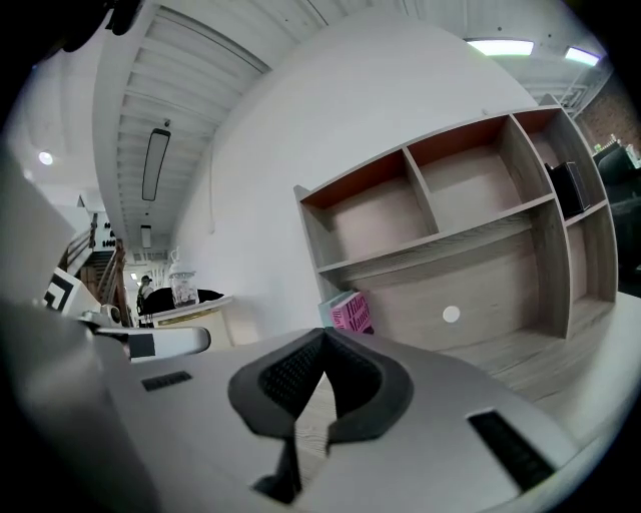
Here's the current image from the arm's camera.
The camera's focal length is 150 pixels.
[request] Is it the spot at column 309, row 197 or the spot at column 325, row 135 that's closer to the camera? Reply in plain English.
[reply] Pretty sure it's the spot at column 309, row 197.
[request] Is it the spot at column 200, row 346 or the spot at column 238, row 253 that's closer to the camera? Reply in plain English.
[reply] Pretty sure it's the spot at column 200, row 346.
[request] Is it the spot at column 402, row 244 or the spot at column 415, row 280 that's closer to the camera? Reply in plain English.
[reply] Pretty sure it's the spot at column 402, row 244.
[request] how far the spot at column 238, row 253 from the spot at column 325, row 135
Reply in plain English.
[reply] My estimate is 79.8 centimetres.
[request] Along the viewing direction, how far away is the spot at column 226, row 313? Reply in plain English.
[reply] Its depth is about 102.8 centimetres.
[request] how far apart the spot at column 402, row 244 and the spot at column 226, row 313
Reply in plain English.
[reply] Estimated: 127.0 centimetres.
